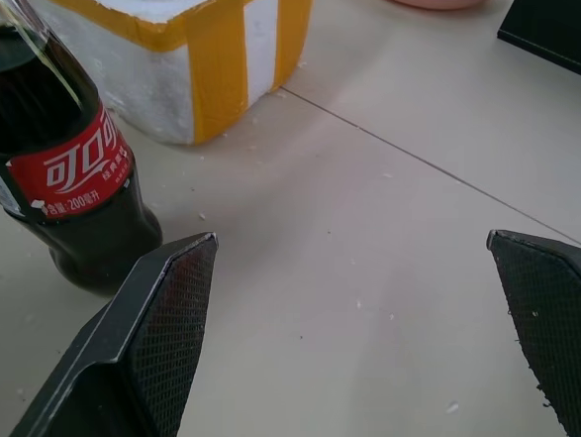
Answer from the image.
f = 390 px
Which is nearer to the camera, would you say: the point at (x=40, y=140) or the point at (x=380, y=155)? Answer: the point at (x=40, y=140)
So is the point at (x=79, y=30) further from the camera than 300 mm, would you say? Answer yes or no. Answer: no
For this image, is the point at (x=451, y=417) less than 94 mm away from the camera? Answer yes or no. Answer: no
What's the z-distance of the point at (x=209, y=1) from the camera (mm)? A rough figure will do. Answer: about 205 mm
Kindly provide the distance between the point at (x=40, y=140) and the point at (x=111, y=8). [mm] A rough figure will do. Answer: about 95 mm
